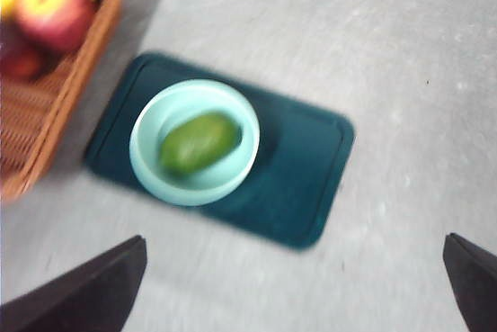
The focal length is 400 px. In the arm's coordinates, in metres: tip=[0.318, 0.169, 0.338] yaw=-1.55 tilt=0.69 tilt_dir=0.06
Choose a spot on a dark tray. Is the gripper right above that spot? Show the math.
Dark tray: at (282, 202)
Going straight down, the gripper lands at: (301, 274)
Gap right in the image ≈ -0.020 m
Gap up in the image ≈ 0.073 m
Image right, in the arm's axes = (cos(yaw), sin(yaw)) = (cos(-1.55), sin(-1.55)) = (0.021, -1.000)
Image up, in the arm's axes = (-sin(yaw), cos(yaw)) = (1.000, 0.021)
Move = gap right * image right + gap up * image up = -0.020 * (0.021, -1.000) + 0.073 * (1.000, 0.021) = (0.073, 0.022) m
New position = tip + move = (0.318, 0.169) + (0.073, 0.022) = (0.391, 0.191) m
Distance to move = sqrt(0.073^2 + 0.022^2) = 0.076 m
Lined up (within 0.02 m)? 0.076 >= 0.02, so no
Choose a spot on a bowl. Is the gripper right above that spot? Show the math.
Bowl: at (178, 103)
Going straight down, the gripper lands at: (301, 274)
Gap right in the image ≈ -0.125 m
Gap up in the image ≈ 0.162 m
Image right, in the arm's axes = (cos(yaw), sin(yaw)) = (cos(-1.55), sin(-1.55)) = (0.021, -1.000)
Image up, in the arm's axes = (-sin(yaw), cos(yaw)) = (1.000, 0.021)
Move = gap right * image right + gap up * image up = -0.125 * (0.021, -1.000) + 0.162 * (1.000, 0.021) = (0.159, 0.128) m
New position = tip + move = (0.318, 0.169) + (0.159, 0.128) = (0.477, 0.297) m
Distance to move = sqrt(0.159^2 + 0.128^2) = 0.204 m
Lined up (within 0.02 m)? 0.204 >= 0.02, so no
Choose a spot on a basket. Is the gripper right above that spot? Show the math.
Basket: at (37, 108)
Going straight down, the gripper lands at: (301, 274)
Gap right in the image ≈ -0.281 m
Gap up in the image ≈ 0.165 m
Image right, in the arm's axes = (cos(yaw), sin(yaw)) = (cos(-1.55), sin(-1.55)) = (0.021, -1.000)
Image up, in the arm's axes = (-sin(yaw), cos(yaw)) = (1.000, 0.021)
Move = gap right * image right + gap up * image up = -0.281 * (0.021, -1.000) + 0.165 * (1.000, 0.021) = (0.159, 0.284) m
New position = tip + move = (0.318, 0.169) + (0.159, 0.284) = (0.477, 0.453) m
Distance to move = sqrt(0.159^2 + 0.284^2) = 0.325 m
Lined up (within 0.02 m)? 0.325 >= 0.02, so no
